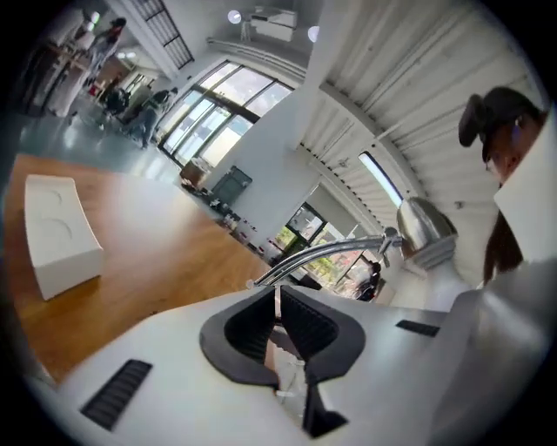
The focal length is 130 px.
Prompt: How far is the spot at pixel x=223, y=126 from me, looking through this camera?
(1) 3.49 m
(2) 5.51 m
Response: 1

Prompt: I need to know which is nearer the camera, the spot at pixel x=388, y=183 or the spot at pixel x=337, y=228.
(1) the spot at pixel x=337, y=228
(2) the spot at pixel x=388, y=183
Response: 2

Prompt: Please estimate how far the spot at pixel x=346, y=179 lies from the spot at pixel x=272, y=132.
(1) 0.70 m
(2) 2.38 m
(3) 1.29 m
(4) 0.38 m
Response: 2

